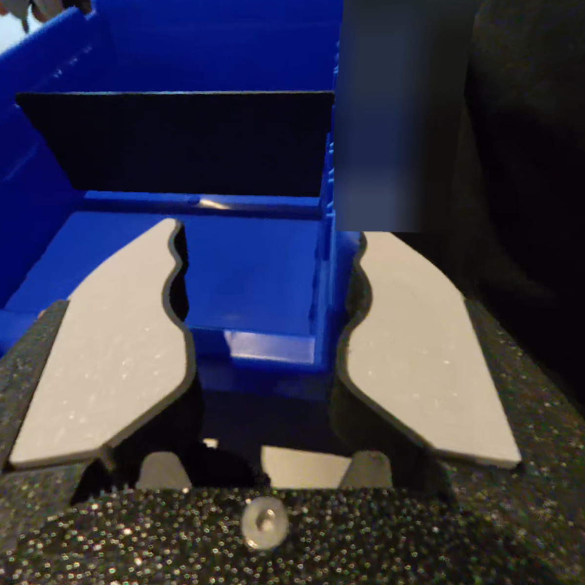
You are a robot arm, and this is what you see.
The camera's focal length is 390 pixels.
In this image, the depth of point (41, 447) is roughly 2.4 inches.
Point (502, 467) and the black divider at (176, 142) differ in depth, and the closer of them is point (502, 467).
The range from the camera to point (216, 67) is 12.6 inches.
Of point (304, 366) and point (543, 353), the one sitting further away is point (543, 353).
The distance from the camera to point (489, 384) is 3.1 inches.
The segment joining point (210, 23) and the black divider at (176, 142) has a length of 5.4 inches.
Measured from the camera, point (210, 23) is 11.7 inches away.
